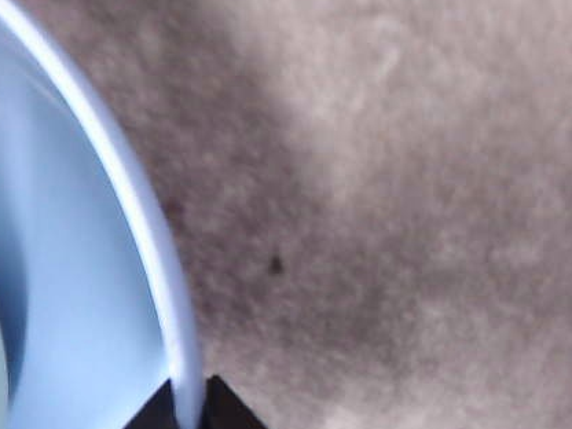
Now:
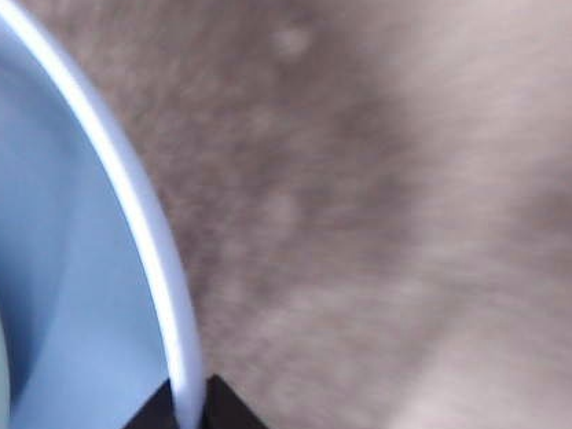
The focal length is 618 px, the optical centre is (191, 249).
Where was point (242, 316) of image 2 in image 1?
out of view
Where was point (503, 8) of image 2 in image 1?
out of view
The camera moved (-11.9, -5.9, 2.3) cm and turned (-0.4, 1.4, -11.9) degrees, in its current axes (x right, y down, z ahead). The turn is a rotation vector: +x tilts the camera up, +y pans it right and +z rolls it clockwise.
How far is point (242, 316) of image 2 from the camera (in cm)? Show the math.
Same point in image 1: out of view, so can't triangulate
Depth by eye: about 16.3 cm
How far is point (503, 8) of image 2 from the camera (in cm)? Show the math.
Same point in image 1: out of view, so can't triangulate
Depth by eye: about 13.1 cm
